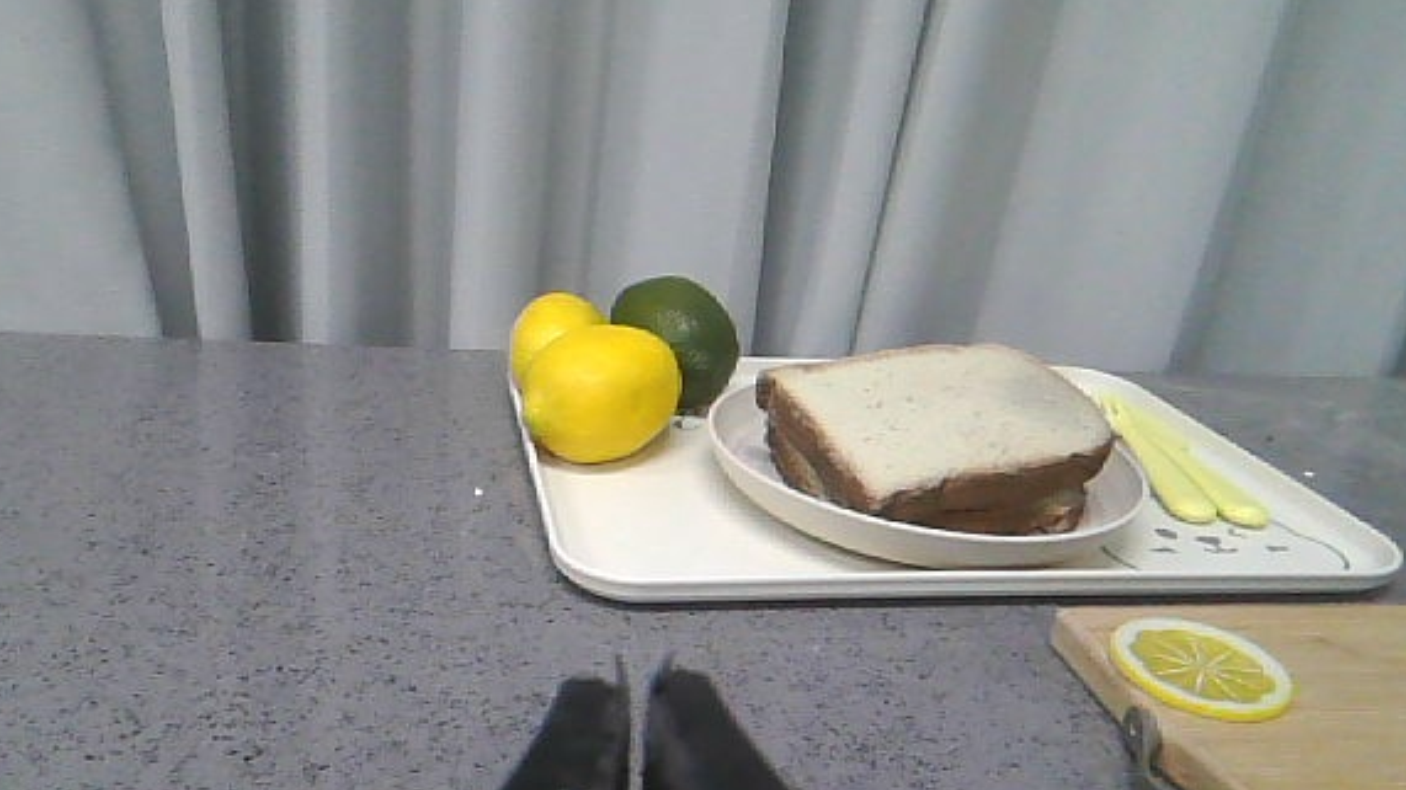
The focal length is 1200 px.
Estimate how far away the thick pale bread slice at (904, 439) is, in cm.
51.9
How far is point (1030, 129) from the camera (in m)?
0.76
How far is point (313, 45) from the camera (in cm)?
62.8
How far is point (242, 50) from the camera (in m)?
0.65
